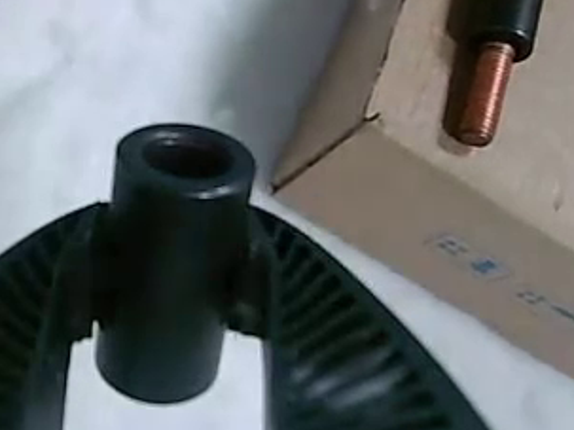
[request] Kindly provide the distance between the brown cardboard box at pixel x=376, y=99 and the short black cylindrical sleeve at pixel x=173, y=269. Answer in millimeters. Roughly is fine.
[reply] 77 mm
[request] In this picture, how far from the camera is the brown cardboard box? Answer in millimeters. Roughly is fine.
[reply] 177 mm
[request] From the camera, how far is the short black cylindrical sleeve? Answer in millimeters. Roughly is fine.
[reply] 117 mm
[request] Ignore everything else; how wide is the short black cylindrical sleeve? Answer in millimeters. Roughly is fine.
[reply] 19 mm
